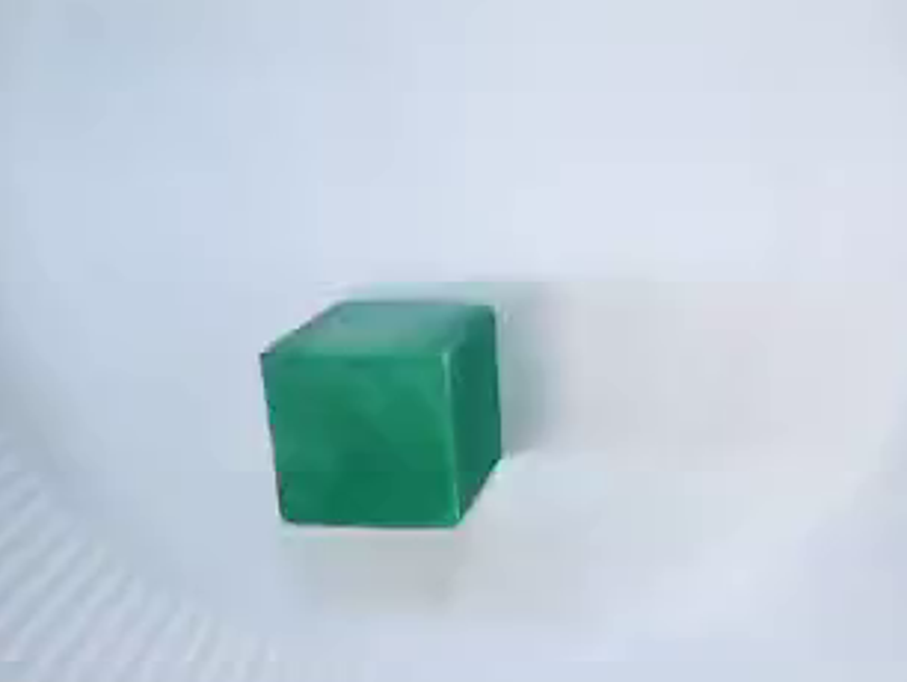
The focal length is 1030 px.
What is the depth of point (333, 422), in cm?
12.4
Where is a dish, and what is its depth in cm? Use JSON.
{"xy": [905, 22], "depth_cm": 12.3}
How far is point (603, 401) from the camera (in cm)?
14.3
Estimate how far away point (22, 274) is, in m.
0.144
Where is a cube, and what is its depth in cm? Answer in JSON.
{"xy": [380, 416], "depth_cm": 12.3}
